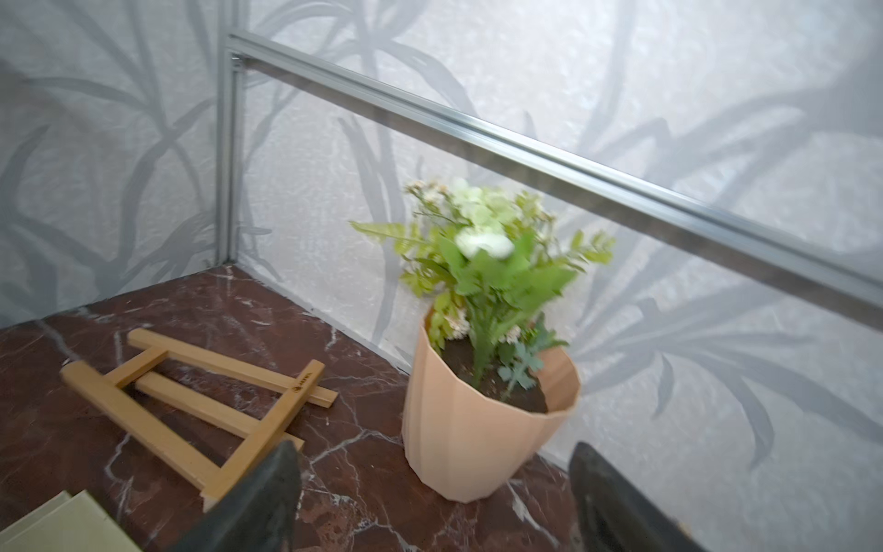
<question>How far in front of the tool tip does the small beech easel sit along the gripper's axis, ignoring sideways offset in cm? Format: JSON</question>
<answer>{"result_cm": 19.0}</answer>
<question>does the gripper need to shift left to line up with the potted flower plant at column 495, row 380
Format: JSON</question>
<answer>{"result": false}</answer>
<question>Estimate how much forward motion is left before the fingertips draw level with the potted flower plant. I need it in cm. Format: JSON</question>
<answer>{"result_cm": 23.4}</answer>
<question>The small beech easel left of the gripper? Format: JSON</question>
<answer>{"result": true}</answer>
